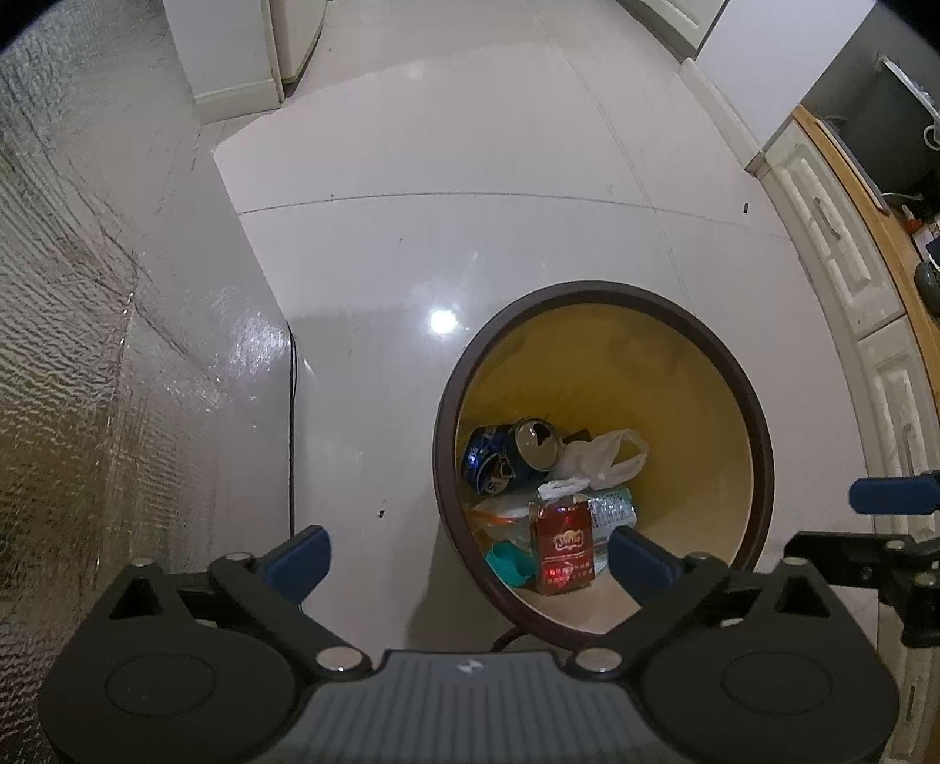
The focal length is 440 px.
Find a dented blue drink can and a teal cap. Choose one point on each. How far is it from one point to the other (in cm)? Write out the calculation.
Dented blue drink can: pixel (499, 458), depth ≈ 42.3 cm
Teal cap: pixel (508, 561), depth ≈ 42.2 cm
Gap across the image ≈ 10.3 cm
Depth gap = 42.3 - 42.2 = 0.1 cm
Total distance = sqrt(gap across the image^2 + depth gap^2) = sqrt(10.3^2 + 0.1^2) = 10.3 cm
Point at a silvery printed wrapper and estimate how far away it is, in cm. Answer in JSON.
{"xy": [613, 508], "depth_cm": 40.9}
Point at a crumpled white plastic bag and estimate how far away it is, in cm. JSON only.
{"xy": [610, 452], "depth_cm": 40.5}
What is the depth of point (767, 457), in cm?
27.2
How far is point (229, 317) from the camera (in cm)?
27.0
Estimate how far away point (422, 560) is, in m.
0.477
